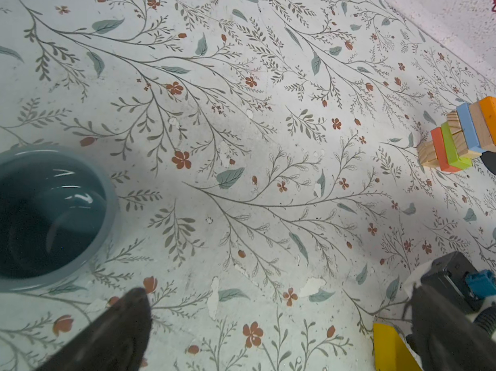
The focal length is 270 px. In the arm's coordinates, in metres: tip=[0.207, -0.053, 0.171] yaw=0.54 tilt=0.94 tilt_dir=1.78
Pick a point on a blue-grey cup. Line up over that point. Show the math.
Blue-grey cup: pixel (24, 214)
Spot straight below the gripper: (200, 285)
Gap right in the picture: about -0.130 m
Gap up in the picture: about 0.046 m
Picture right, in the arm's axes = (cos(yaw), sin(yaw)) = (cos(0.54), sin(0.54)) = (0.858, 0.514)
Picture up, in the arm's axes = (-sin(yaw), cos(yaw)) = (-0.514, 0.858)
Move = gap right * picture right + gap up * picture up = -0.130 * (0.858, 0.514) + 0.046 * (-0.514, 0.858) = (-0.135, -0.027) m
Goal = tip + move = (0.207, -0.053) + (-0.135, -0.027) = (0.072, -0.080) m
Length of the move = sqrt((-0.135)^2 + (-0.027)^2) = 0.138 m
Lined up already (within 0.02 m)? 0.138 >= 0.02, so no
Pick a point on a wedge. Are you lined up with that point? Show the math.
Wedge: pixel (392, 352)
Spot straight below the gripper: (200, 285)
Gap right in the picture: about 0.185 m
Gap up in the picture: about -0.059 m
Picture right, in the arm's axes = (cos(yaw), sin(yaw)) = (cos(0.54), sin(0.54)) = (0.858, 0.514)
Picture up, in the arm's axes = (-sin(yaw), cos(yaw)) = (-0.514, 0.858)
Move = gap right * picture right + gap up * picture up = 0.185 * (0.858, 0.514) + (-0.059) * (-0.514, 0.858) = (0.189, 0.044) m
Goal = tip + move = (0.207, -0.053) + (0.189, 0.044) = (0.396, -0.009) m
Length of the move = sqrt(0.189^2 + 0.044^2) = 0.194 m
Lined up (within 0.02 m)? 0.194 >= 0.02, so no
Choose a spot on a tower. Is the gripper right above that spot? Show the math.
Tower: pixel (468, 135)
Spot straight below the gripper: (200, 285)
Gap right in the picture: about 0.313 m
Gap up in the picture: about 0.164 m
Picture right, in the arm's axes = (cos(yaw), sin(yaw)) = (cos(0.54), sin(0.54)) = (0.858, 0.514)
Picture up, in the arm's axes = (-sin(yaw), cos(yaw)) = (-0.514, 0.858)
Move = gap right * picture right + gap up * picture up = 0.313 * (0.858, 0.514) + 0.164 * (-0.514, 0.858) = (0.184, 0.302) m
Goal = tip + move = (0.207, -0.053) + (0.184, 0.302) = (0.391, 0.249) m
Length of the move = sqrt(0.184^2 + 0.302^2) = 0.354 m
Lined up (within 0.02 m)? 0.354 >= 0.02, so no
